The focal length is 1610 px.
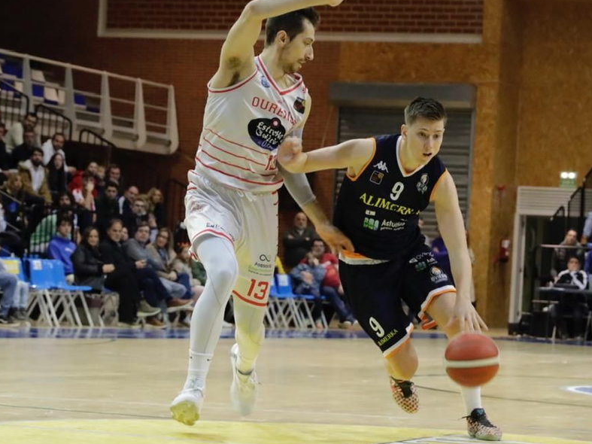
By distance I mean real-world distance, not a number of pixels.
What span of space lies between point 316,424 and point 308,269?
16404mm

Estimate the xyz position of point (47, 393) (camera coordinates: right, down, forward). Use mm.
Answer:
(-1370, 949, 9031)

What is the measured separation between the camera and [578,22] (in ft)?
97.9

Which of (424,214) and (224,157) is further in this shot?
(424,214)

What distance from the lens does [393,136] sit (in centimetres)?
759

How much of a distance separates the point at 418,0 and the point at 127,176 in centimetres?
628

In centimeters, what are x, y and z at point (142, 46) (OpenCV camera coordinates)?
(-293, -337, 3088)

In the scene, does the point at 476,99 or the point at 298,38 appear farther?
the point at 476,99

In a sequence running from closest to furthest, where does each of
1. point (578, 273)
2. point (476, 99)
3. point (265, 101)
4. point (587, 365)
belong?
point (265, 101) → point (587, 365) → point (578, 273) → point (476, 99)

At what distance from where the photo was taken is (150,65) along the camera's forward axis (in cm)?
3080

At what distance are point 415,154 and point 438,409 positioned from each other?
7.19 ft

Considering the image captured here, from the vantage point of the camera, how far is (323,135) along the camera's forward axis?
30207mm

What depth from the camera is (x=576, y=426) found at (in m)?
8.61

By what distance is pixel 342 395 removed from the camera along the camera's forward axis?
10107 millimetres

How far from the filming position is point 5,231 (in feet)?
65.0

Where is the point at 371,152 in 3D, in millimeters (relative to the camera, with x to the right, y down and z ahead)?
(359, -333, 7657)

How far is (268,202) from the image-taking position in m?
7.65

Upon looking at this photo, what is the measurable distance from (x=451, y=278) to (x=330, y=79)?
21485 mm

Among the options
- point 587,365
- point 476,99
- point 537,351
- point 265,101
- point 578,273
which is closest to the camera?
point 265,101

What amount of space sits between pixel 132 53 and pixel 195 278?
8.94 metres

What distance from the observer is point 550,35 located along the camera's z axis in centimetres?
2999

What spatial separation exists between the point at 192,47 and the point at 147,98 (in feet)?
4.32

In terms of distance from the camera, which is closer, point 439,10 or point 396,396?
point 396,396
